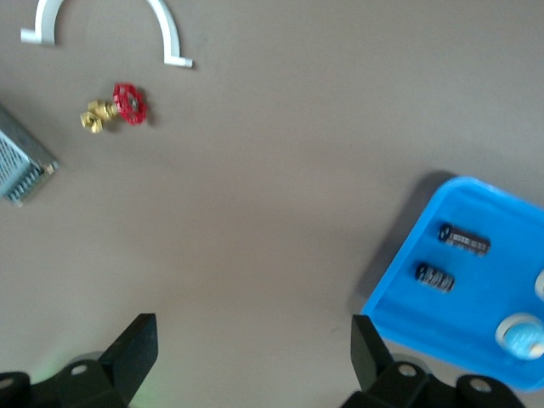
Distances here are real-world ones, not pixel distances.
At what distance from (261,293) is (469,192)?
0.333 metres

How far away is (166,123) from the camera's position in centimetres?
43.7

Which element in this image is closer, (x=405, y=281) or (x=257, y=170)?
(x=257, y=170)

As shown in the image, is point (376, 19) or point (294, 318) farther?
point (294, 318)

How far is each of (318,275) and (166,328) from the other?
27.2cm

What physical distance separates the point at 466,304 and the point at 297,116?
39.0 cm

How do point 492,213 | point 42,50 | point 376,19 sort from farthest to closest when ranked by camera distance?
point 492,213 → point 42,50 → point 376,19

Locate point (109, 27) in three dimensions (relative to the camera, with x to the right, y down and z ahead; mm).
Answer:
(-203, -221, 401)

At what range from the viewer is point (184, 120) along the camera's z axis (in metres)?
0.435

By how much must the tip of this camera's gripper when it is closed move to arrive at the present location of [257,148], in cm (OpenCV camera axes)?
(-1.3, -14.2, 27.9)

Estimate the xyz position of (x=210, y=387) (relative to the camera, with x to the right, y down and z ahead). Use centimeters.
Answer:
(-11.6, 32.4, 59.1)

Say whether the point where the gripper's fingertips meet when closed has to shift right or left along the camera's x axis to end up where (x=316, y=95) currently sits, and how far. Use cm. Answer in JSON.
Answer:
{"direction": "right", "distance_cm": 6.3}

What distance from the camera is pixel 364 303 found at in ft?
1.705

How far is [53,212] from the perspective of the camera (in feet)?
1.602

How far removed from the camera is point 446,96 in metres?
0.412

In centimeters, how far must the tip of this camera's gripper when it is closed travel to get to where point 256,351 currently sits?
43.6

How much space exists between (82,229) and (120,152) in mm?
142

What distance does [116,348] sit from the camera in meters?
0.118

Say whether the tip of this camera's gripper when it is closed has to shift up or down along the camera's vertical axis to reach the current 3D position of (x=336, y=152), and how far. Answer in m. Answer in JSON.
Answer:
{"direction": "up", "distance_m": 0.136}

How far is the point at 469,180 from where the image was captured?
413mm

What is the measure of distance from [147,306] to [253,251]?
8.11 inches

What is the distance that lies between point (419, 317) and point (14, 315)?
67.4 cm

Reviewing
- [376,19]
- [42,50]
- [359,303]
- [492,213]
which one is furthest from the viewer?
[359,303]

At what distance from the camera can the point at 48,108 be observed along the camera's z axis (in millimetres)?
436

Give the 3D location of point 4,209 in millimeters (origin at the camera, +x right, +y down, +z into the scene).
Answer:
(-404, 3, 489)

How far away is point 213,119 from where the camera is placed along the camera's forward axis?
0.433 m

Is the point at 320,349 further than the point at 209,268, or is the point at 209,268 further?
the point at 320,349
